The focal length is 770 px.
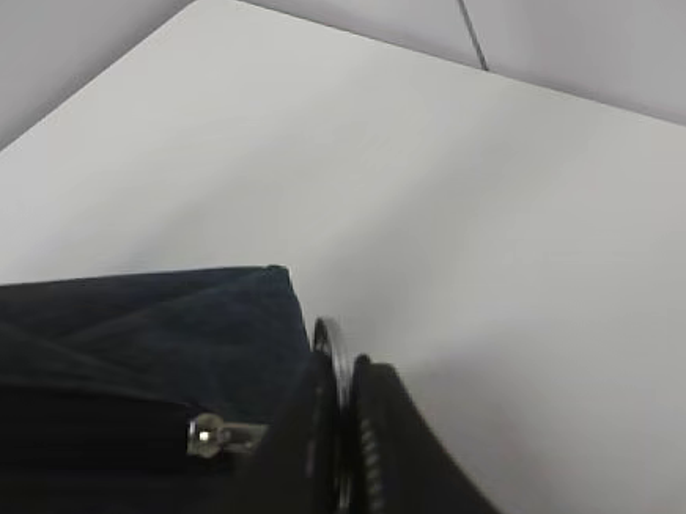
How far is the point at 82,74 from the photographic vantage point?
2.550 ft

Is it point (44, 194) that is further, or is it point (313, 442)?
point (44, 194)

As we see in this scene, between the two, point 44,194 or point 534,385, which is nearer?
point 534,385

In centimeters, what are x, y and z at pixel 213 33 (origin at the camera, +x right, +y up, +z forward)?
(-11.7, 20.2, 69.8)

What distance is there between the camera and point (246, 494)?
0.267ft

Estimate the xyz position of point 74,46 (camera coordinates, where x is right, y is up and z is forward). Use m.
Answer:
(-0.263, 0.207, 0.762)

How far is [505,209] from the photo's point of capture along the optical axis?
1.228 ft

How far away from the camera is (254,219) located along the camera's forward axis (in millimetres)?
467

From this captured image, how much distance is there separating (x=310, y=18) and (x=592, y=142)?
0.343 m

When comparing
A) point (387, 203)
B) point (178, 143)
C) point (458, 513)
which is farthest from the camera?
point (178, 143)

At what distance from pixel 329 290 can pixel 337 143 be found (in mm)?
124

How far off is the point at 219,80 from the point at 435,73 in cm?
21.1

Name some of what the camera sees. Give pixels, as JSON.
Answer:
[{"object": "small metal slider", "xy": [208, 431]}]

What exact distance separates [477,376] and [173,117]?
38.9cm

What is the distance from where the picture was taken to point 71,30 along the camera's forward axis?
75.6 cm

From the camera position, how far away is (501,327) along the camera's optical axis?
328 mm

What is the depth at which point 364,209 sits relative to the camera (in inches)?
16.71

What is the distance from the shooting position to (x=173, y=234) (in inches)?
19.45
